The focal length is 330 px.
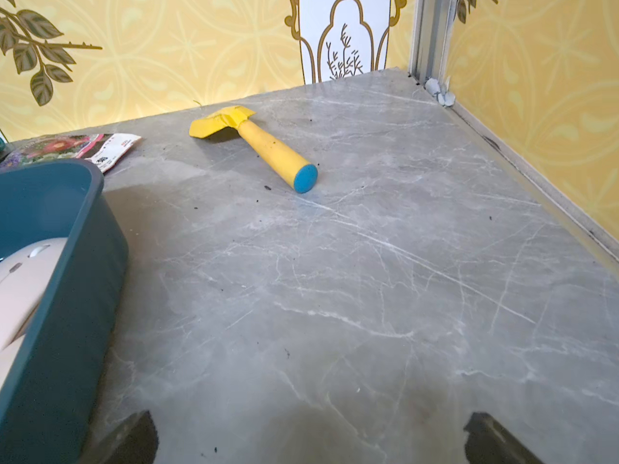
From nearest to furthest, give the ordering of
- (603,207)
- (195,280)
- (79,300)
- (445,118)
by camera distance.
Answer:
(79,300) < (195,280) < (603,207) < (445,118)

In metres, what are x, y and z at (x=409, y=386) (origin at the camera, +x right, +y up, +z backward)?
(0.051, -0.074, -0.166)

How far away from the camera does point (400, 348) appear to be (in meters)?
0.18

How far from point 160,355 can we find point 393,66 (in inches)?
19.18

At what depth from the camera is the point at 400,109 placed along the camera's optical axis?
383mm

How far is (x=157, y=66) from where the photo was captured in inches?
17.31

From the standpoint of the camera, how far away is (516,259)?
8.59 inches

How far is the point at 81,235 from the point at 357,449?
0.17 meters

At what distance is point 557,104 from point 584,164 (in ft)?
0.20

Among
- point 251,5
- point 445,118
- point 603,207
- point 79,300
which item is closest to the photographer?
point 79,300

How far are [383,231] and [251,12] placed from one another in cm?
34.6

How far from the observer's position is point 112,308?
201 mm

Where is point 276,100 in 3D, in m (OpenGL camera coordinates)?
(-0.045, 0.160, -0.434)

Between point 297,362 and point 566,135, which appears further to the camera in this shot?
point 566,135

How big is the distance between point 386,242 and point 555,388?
0.12 meters

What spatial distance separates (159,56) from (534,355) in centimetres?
49.5

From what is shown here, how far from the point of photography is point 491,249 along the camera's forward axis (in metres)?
0.23

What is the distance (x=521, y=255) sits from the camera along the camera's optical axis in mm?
221

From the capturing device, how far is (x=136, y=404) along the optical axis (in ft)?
0.55

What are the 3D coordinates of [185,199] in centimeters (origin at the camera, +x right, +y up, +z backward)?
(-11.4, 2.7, -29.5)

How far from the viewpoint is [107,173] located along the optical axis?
34.3 cm

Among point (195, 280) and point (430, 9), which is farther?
point (430, 9)

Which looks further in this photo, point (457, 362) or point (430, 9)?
point (430, 9)
